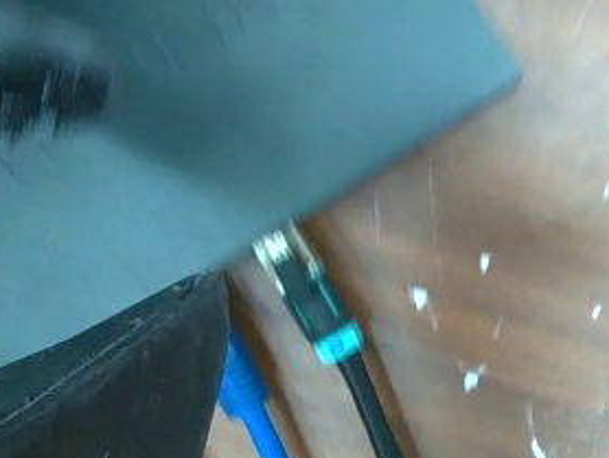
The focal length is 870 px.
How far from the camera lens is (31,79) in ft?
0.435

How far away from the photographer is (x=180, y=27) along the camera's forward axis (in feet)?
0.683

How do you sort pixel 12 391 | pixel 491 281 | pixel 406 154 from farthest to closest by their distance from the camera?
pixel 491 281
pixel 406 154
pixel 12 391

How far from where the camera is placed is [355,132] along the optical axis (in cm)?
20.2

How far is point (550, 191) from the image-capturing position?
218 mm

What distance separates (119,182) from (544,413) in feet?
0.401

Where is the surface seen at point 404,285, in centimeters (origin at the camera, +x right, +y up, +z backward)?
(2.6, -1.5, -22.8)

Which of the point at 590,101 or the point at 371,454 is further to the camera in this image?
the point at 371,454

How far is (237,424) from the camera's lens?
0.792 feet

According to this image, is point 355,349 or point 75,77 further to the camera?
point 355,349

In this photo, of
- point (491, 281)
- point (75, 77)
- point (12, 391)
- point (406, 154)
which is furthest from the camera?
point (491, 281)

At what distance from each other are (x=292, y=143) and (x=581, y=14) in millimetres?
81

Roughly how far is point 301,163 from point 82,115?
7.2cm

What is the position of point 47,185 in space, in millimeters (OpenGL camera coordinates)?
(-60, 11, -219)

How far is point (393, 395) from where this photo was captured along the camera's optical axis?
0.762ft

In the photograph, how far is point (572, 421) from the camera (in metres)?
0.223

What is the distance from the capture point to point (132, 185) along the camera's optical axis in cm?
21.4

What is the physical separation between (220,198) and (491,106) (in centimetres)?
7.2

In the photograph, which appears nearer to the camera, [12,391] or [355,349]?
[12,391]

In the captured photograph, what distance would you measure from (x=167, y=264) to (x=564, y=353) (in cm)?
10.3

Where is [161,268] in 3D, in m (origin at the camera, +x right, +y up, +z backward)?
(-0.033, -0.009, -0.215)

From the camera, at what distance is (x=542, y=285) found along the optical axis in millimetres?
221
